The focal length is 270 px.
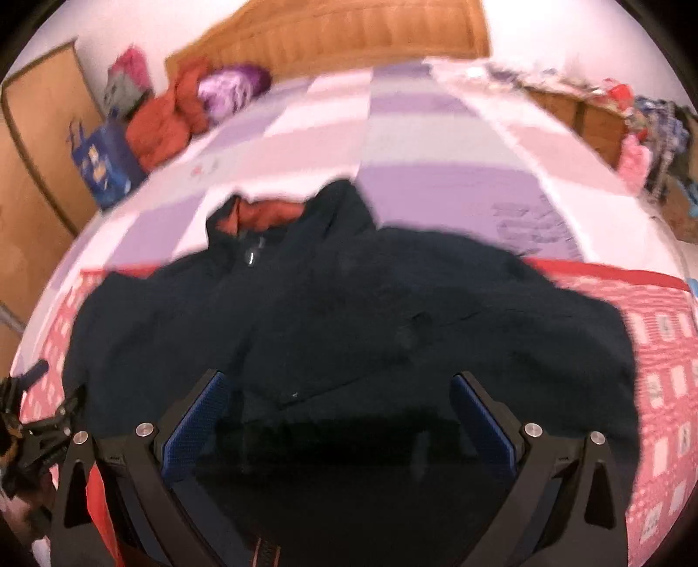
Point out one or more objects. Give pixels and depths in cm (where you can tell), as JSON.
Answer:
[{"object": "wooden headboard", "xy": [349, 34]}, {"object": "large dark navy jacket", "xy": [349, 314]}, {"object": "orange-lined collar", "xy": [266, 214], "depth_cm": 34.2}, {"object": "cluttered dresser", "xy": [588, 109]}]

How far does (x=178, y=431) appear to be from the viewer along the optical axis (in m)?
0.064

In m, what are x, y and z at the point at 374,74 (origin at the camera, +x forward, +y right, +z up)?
(1.048, 0.158, 1.154)

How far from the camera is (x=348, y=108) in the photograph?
2.278 ft

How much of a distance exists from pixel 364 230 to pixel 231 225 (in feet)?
0.573

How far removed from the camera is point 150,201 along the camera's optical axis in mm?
619

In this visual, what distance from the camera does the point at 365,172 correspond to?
0.418 meters

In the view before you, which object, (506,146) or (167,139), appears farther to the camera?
(167,139)

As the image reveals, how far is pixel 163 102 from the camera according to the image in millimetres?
737

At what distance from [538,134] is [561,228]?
43.4cm

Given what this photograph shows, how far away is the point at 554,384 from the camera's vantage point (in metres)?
0.117

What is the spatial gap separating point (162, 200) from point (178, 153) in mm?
459

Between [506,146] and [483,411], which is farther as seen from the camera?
[506,146]

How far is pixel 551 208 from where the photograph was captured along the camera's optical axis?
302 millimetres

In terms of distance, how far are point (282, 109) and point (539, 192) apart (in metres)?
0.978

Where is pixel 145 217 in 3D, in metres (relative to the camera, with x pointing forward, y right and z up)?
(0.556, -0.540, 0.208)

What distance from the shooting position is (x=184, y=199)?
1.770 ft

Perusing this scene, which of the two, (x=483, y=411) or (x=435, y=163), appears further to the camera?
(x=435, y=163)
